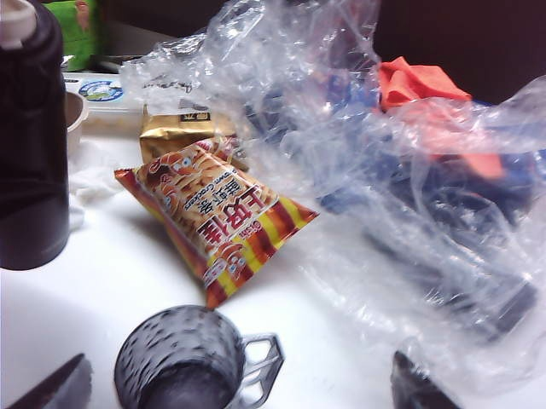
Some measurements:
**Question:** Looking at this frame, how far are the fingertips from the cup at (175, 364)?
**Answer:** Roughly 0.230 meters.

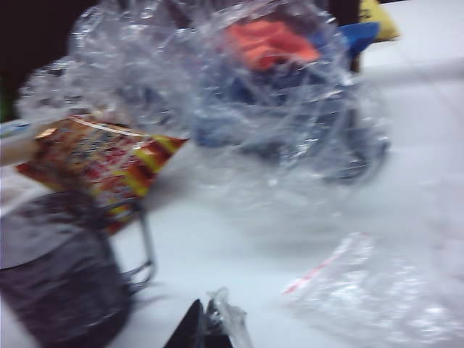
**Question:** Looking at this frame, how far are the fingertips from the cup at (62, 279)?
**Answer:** Roughly 0.144 meters.

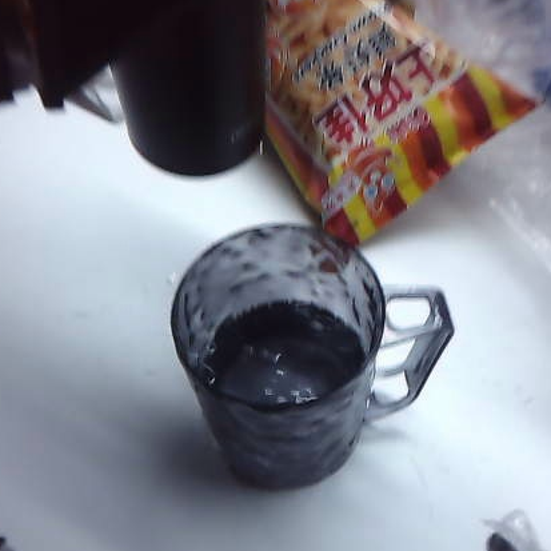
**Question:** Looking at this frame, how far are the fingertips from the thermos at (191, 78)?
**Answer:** Roughly 0.173 meters.

